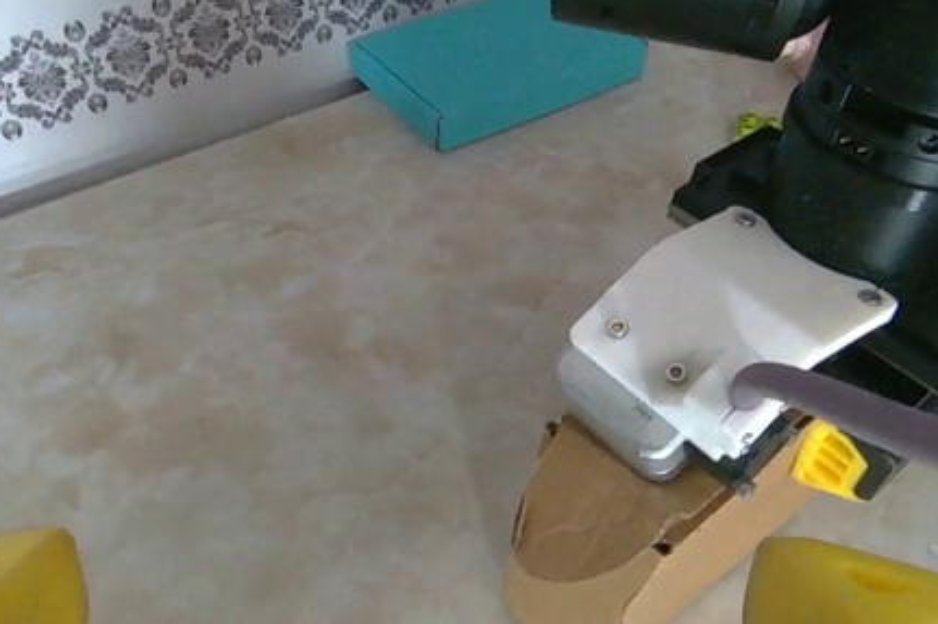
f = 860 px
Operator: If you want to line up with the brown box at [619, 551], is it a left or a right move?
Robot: Right
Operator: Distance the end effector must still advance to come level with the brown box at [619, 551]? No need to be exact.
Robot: 12 cm
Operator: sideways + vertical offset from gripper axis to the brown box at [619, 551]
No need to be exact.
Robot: Right by 6 cm, then down by 11 cm
